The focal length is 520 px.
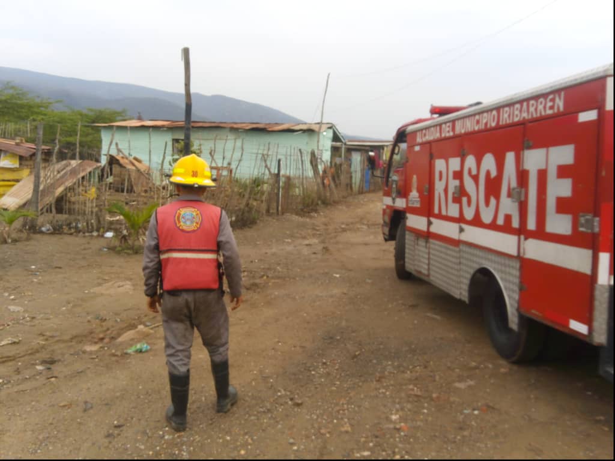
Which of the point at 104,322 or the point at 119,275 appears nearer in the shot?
the point at 104,322

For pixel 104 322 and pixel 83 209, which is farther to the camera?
pixel 83 209

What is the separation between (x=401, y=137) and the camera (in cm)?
748

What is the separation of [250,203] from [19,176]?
814 cm

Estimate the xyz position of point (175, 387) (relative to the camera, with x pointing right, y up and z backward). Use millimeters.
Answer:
(-880, -1048, -3463)

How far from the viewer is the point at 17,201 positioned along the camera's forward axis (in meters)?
13.5

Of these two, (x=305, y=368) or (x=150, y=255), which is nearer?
(x=150, y=255)

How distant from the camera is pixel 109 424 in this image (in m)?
3.64

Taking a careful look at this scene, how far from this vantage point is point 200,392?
403 cm

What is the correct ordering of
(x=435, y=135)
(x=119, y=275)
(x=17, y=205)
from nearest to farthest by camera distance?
(x=435, y=135) < (x=119, y=275) < (x=17, y=205)

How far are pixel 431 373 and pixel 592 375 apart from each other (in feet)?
3.74

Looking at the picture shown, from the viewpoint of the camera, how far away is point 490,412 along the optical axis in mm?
3352

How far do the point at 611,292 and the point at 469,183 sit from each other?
6.21ft

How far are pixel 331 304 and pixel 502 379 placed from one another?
2680mm

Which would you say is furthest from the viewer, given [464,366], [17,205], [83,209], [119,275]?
[17,205]

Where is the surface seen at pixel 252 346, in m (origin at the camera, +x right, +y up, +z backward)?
(-0.53, -1.12, -5.04)

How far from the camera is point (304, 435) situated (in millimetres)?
3279

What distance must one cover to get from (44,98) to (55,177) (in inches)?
991

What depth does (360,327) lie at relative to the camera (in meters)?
5.38

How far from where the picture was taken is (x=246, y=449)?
125 inches

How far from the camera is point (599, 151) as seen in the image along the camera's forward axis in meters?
3.02

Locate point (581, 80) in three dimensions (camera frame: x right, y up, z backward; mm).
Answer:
(1695, 930, -3209)

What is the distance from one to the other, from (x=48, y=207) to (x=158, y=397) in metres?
10.2
